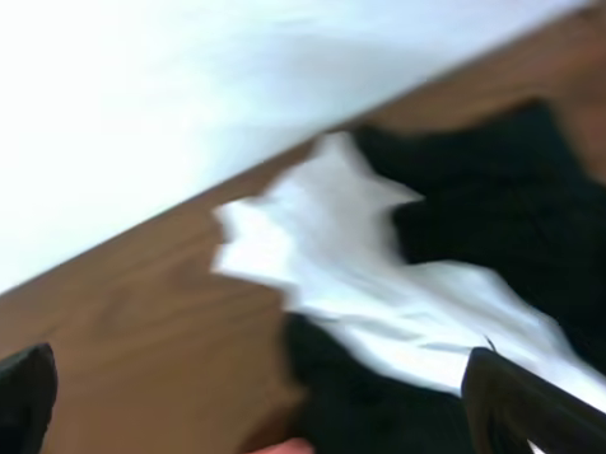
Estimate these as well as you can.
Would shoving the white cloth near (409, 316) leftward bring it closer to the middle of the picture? yes
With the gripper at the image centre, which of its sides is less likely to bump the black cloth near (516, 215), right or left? left
